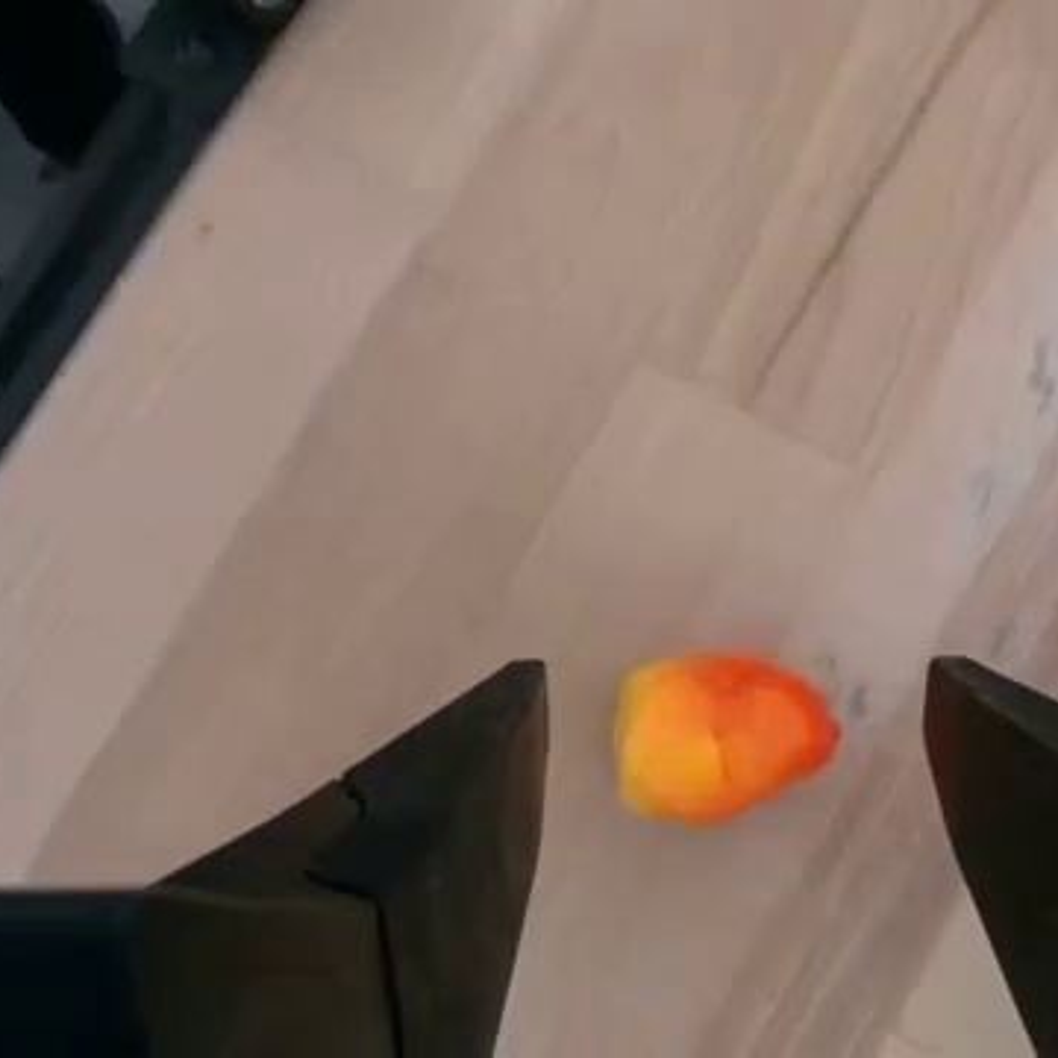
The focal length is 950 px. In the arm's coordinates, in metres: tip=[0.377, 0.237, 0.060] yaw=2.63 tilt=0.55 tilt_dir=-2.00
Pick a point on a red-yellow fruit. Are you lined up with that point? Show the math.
Red-yellow fruit: pixel (724, 736)
Going straight down, the gripper lands at: (724, 698)
Offset right in the picture ~ 0.001 m
Offset up in the picture ~ -0.005 m
Picture right, in the arm's axes = (cos(yaw), sin(yaw)) = (cos(2.63), sin(2.63)) = (-0.872, 0.490)
Picture up, in the arm's axes = (-sin(yaw), cos(yaw)) = (-0.490, -0.872)
Move = offset right * picture right + offset up * picture up = 0.001 * (-0.872, 0.490) + (-0.005) * (-0.490, -0.872) = (0.002, 0.005) m
Goal = tip + move = (0.377, 0.237) + (0.002, 0.005) = (0.379, 0.242) m
Distance to move = sqrt(0.002**2 + 0.005**2) = 0.005 m
Lined up (within 0.02 m)? 0.005 < 0.02, so yes
